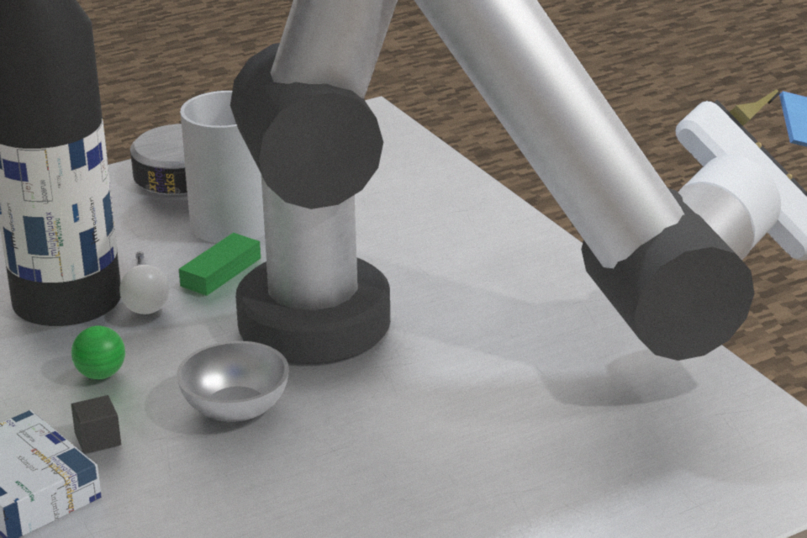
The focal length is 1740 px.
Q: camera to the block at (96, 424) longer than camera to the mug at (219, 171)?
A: No.
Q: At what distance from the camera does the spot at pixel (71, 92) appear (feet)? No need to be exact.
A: 4 ft.
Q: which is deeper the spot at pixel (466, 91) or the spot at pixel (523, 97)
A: The spot at pixel (466, 91).
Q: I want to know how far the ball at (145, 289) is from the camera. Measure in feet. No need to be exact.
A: 4 ft.
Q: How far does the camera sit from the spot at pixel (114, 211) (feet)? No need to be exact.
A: 5 ft.
